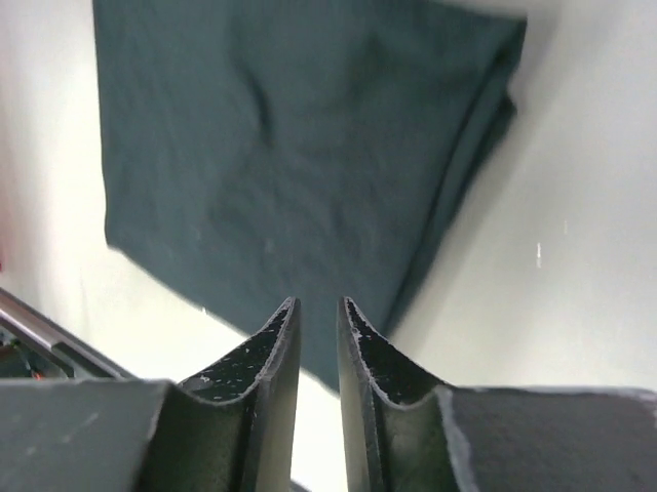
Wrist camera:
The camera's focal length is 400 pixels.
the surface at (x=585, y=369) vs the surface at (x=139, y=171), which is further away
the surface at (x=139, y=171)
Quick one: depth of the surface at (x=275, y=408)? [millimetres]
around 72mm
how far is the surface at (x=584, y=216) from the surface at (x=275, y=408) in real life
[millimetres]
around 162mm
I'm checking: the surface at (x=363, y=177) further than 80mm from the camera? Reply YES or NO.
YES
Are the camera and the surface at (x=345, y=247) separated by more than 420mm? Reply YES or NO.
NO
